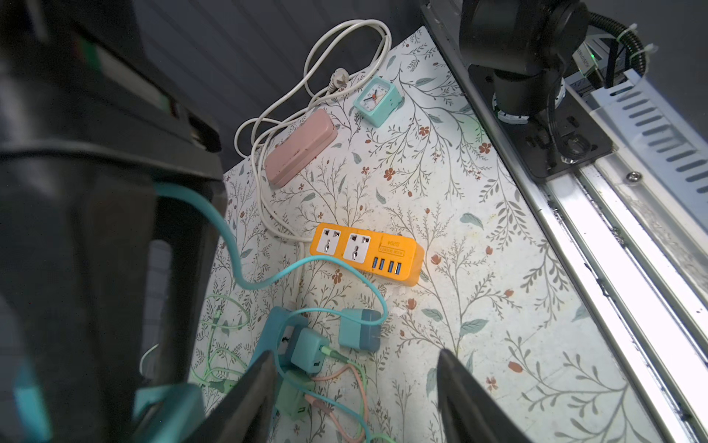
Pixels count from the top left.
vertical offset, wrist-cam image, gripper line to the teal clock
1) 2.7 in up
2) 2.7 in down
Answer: 1
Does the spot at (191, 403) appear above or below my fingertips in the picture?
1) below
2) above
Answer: 1
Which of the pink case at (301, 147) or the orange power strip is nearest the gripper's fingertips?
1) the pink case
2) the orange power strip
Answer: 2
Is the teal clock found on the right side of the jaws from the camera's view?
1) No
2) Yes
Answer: 2
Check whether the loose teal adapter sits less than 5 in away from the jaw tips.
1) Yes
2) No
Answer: 2
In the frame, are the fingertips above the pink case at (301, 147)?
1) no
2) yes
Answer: 1
